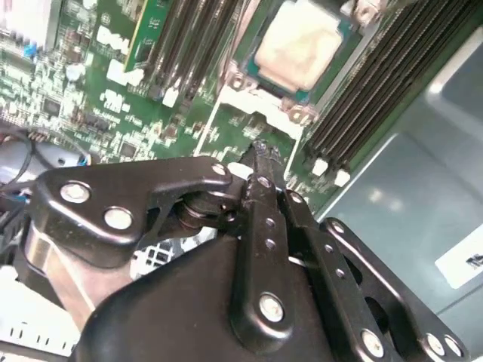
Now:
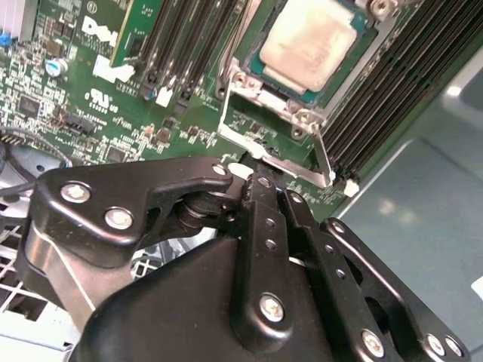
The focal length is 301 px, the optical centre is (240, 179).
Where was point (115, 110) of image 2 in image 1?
[127, 110]
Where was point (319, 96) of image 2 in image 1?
[311, 94]
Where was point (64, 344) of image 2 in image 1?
hidden
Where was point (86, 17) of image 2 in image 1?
[101, 27]
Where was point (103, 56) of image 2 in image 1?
[116, 60]
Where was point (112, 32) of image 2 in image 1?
[123, 40]
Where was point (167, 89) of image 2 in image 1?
[174, 89]
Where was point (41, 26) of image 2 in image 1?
[61, 37]
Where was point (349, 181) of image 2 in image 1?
[340, 171]
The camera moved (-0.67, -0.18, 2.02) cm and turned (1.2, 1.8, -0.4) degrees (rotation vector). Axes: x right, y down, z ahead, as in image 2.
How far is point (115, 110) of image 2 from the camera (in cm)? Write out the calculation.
Same point in image 1: (127, 110)
Lens distortion: small
Corrected for the turn = (127, 110) rotated by (-1.2, -1.8, 0.4) degrees = (117, 115)
Parallax in y = 115 - 110 = 5 px, too small to triangulate
Depth by eye ≈ 18.8 cm
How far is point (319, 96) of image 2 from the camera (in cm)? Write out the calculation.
Same point in image 1: (311, 94)
Lens distortion: small
Corrected for the turn = (311, 94) rotated by (-1.2, -1.8, 0.4) degrees = (301, 102)
Parallax in x = 301 - 319 = -18 px
Pixels from centre = 301 - 240 = 61 px
Depth = (focal length × move right - pixels from centre × move ahead) / parallax = (301 × (-0.67) - 61 × 2.02) / (-18) = (-201.67 - 123.22) / (-18) = -324.89 / (-18) = 18.0 cm
